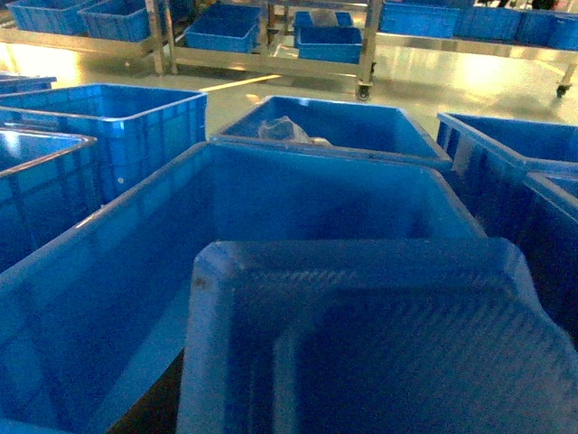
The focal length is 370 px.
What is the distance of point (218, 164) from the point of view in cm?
51.2

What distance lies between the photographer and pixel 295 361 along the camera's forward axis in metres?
0.149

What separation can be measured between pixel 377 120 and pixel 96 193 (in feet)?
2.184

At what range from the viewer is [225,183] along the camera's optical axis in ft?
1.718

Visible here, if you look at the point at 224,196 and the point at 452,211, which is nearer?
the point at 452,211

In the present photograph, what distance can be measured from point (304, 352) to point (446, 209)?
0.938 ft

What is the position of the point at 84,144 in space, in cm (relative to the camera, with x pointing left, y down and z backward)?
(26.7, -10.4, -45.9)

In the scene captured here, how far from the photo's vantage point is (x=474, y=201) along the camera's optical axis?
66.2 centimetres

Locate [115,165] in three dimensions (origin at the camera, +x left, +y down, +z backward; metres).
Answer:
(0.306, -0.104, -0.614)

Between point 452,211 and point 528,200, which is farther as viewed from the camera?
point 528,200

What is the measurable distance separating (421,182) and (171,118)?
1.759 feet

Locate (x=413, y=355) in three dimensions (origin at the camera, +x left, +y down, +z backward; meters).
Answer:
(-0.044, 0.049, -0.138)

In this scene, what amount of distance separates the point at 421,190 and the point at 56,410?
434 mm

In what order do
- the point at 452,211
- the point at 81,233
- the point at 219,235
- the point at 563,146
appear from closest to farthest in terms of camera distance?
the point at 81,233 → the point at 452,211 → the point at 219,235 → the point at 563,146

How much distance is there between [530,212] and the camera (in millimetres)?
469

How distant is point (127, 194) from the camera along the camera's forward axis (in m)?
0.322

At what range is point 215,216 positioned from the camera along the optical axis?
54.7 cm

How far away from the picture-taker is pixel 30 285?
217 millimetres

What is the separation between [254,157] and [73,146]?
0.223 metres

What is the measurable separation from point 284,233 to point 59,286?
338 millimetres

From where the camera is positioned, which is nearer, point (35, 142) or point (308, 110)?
point (35, 142)

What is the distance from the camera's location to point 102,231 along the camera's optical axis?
280mm

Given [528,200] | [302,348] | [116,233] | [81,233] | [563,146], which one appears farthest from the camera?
[563,146]
